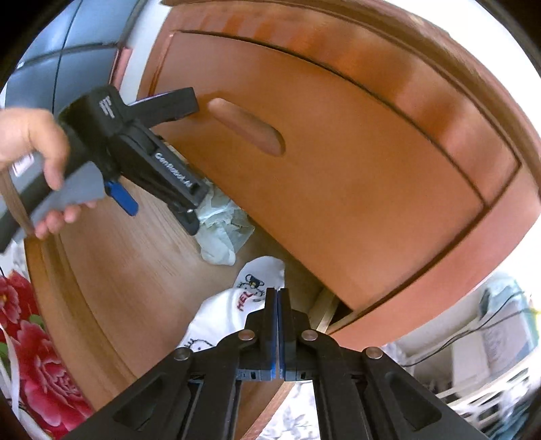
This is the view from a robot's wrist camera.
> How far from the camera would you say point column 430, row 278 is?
about 5.3 inches
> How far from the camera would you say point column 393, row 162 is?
about 5.0 inches
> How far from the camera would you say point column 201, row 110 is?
about 7.8 inches
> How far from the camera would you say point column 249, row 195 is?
about 8.3 inches
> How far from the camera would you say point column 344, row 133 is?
about 5.5 inches
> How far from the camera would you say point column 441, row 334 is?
about 18.2 inches
